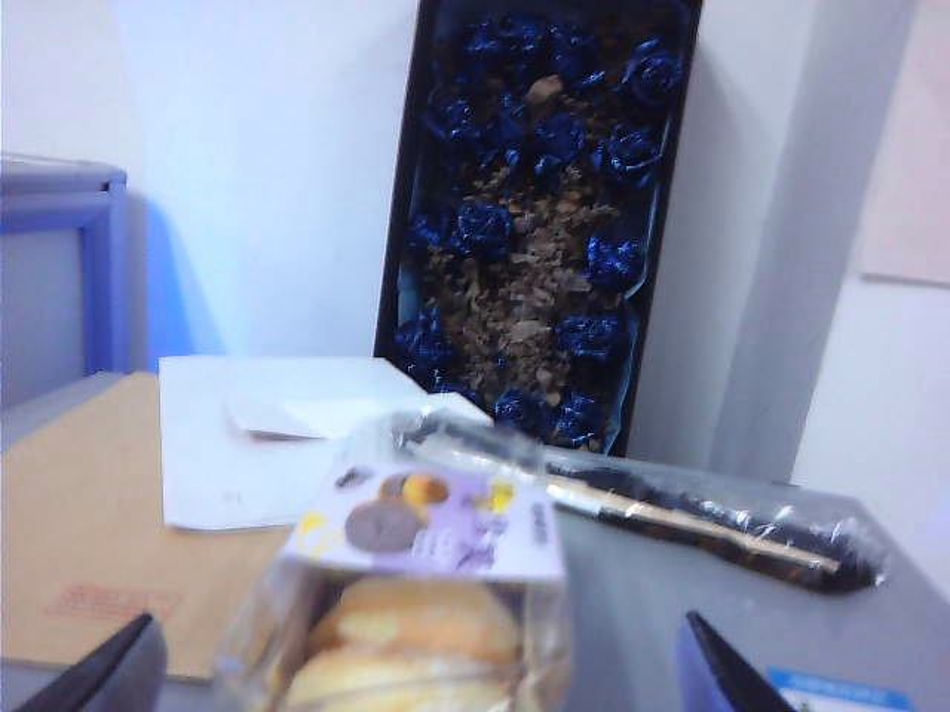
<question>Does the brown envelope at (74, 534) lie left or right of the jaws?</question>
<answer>left</answer>
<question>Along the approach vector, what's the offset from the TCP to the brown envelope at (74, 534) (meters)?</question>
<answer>0.106</answer>
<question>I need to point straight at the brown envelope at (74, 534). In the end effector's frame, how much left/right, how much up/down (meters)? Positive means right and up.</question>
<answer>(-0.138, -0.098)</answer>
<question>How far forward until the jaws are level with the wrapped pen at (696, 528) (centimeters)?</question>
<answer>14.9</answer>
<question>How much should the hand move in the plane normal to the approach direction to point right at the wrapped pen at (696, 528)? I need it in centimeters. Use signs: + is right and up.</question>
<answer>(9.8, -13.5)</answer>
